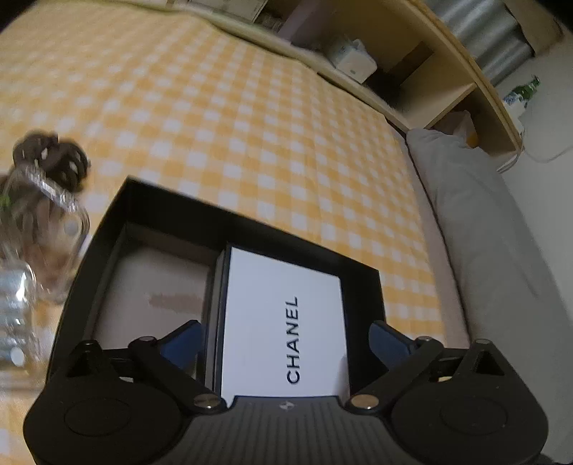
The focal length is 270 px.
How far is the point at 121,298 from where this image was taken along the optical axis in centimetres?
15.5

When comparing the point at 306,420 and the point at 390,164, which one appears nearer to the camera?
the point at 306,420

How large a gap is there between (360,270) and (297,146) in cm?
20.2

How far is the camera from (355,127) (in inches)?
17.84

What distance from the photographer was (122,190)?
0.127m

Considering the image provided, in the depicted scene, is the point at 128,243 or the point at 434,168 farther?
the point at 434,168

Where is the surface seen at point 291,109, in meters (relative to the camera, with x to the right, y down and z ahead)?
(0.009, -0.228, 0.361)

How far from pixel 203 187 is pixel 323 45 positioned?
0.643 m

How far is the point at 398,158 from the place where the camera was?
50.5cm

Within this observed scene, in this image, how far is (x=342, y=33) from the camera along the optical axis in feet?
1.723

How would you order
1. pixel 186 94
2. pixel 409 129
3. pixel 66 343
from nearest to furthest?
1. pixel 66 343
2. pixel 186 94
3. pixel 409 129

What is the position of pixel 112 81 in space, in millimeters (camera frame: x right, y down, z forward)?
(-205, -212, 214)

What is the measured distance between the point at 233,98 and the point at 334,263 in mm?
267

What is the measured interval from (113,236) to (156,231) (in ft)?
0.115

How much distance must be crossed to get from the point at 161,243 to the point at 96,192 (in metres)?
0.080

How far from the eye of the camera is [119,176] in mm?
193

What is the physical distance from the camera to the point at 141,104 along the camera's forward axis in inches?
9.04

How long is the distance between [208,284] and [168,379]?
0.418 ft

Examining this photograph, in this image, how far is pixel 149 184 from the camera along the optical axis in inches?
5.39

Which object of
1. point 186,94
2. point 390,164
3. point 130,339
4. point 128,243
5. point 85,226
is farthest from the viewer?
point 390,164

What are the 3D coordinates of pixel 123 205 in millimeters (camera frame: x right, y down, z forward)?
(-99, -33, 139)

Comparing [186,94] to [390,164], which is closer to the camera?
[186,94]

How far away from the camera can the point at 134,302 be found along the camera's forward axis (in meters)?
0.159
